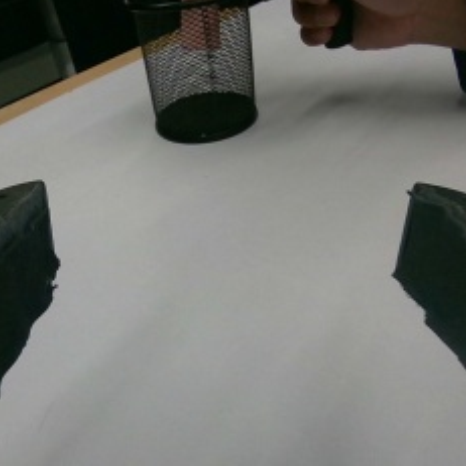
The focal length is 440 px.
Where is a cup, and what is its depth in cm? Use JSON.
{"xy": [192, 31], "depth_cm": 28.5}
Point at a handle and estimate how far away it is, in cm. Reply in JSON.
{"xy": [341, 37], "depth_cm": 31.8}
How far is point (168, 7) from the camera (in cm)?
27.3
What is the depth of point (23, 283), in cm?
8.6
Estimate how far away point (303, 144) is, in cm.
30.7
